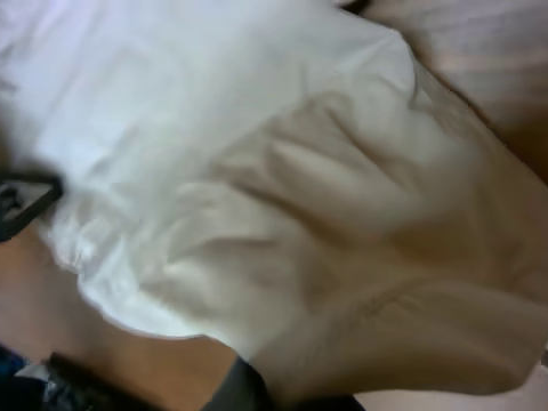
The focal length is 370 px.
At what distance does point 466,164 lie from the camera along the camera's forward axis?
178 mm

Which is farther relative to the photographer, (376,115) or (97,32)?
(97,32)

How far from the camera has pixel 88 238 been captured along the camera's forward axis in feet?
1.16

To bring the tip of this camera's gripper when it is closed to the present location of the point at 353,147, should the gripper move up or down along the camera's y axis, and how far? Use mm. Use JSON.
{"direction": "up", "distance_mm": 66}

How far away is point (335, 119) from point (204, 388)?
325 mm

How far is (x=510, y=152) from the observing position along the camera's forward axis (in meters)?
0.17

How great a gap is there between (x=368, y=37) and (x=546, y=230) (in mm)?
126

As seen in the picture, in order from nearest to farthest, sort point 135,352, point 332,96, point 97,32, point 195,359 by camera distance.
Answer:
point 332,96, point 97,32, point 195,359, point 135,352

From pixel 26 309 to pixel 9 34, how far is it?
434 millimetres

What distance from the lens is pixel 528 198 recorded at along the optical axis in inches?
6.71

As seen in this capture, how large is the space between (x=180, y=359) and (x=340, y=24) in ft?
1.17

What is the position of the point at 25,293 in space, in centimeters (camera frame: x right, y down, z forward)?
(-38.1, 13.6, 57.2)

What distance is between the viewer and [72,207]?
1.186 ft

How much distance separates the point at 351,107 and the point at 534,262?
0.389ft

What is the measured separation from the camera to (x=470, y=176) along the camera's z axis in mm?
177

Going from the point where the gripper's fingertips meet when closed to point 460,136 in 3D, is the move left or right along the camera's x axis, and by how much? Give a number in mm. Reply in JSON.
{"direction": "right", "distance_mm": 89}

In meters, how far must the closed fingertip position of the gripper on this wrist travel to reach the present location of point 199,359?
0.32

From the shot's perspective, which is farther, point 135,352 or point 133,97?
point 135,352

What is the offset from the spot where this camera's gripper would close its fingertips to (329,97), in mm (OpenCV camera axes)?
(29, -95, 112)

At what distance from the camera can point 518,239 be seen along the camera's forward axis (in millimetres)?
174

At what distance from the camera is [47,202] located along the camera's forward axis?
13.46 inches

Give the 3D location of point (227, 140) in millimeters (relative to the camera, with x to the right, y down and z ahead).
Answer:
(-31, -44, 252)

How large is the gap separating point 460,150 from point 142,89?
225 mm

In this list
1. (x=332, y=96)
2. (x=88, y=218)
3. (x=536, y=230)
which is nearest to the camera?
(x=536, y=230)

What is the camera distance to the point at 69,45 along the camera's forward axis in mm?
308

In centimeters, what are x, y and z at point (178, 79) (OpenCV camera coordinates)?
(-6.6, -8.8, 25.9)

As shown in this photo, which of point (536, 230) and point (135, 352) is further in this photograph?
point (135, 352)
